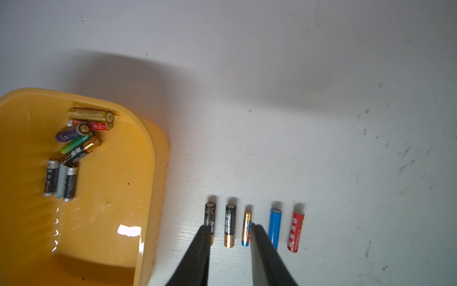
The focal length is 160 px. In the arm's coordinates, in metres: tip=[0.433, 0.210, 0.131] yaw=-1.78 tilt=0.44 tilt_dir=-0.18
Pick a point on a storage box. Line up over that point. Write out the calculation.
Storage box: at (155, 158)
Where the gripper would land: (229, 181)
Gap right in the picture ~ -0.069 m
Gap up in the picture ~ 0.035 m
Picture right, in the arm's axes = (cos(yaw), sin(yaw)) = (cos(-1.78), sin(-1.78)) = (-0.208, -0.978)
Picture up, in the arm's axes = (-sin(yaw), cos(yaw)) = (0.978, -0.208)
Move = gap right * picture right + gap up * picture up = -0.069 * (-0.208, -0.978) + 0.035 * (0.978, -0.208) = (0.049, 0.060) m
Target = tip + move = (0.433, 0.210) + (0.049, 0.060) = (0.482, 0.270) m
Distance to move = sqrt(0.049**2 + 0.060**2) = 0.077 m
Lined up already (within 0.02 m)? 0.077 >= 0.02, so no
